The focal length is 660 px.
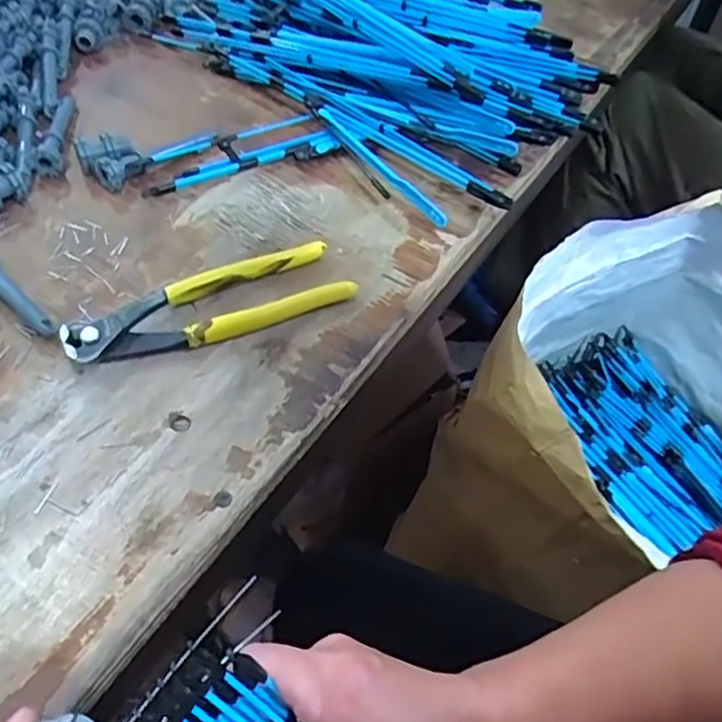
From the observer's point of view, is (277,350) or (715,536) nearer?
(715,536)

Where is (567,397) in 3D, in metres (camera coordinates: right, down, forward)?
(0.230, 0.040, 0.738)

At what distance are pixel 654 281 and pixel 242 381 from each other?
501 mm

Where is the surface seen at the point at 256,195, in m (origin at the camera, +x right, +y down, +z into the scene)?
(-0.074, -0.118, 0.471)

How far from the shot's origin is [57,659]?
26.7 centimetres

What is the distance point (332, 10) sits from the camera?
1.774ft

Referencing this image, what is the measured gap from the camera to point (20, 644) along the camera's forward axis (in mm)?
270

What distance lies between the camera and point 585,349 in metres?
0.794

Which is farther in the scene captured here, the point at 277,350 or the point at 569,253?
the point at 569,253

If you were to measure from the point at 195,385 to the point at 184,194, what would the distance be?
168 mm

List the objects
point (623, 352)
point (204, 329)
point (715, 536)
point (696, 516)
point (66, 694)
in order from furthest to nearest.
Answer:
point (623, 352) → point (696, 516) → point (204, 329) → point (715, 536) → point (66, 694)

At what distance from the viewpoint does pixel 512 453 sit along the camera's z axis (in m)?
0.517

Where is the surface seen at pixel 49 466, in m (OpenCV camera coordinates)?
(-0.151, 0.051, 0.322)

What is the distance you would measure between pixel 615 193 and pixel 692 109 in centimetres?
12.2

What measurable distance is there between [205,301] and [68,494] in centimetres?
13.7

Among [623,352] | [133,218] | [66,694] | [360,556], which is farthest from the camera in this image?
[623,352]

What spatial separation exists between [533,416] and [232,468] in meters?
0.217

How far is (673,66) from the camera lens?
2.497 ft

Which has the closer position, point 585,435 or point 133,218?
point 133,218

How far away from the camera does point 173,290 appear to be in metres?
0.381

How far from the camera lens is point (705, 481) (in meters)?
0.701

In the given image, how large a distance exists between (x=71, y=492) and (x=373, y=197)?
28.1 cm

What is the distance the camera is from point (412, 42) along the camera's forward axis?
0.498 metres
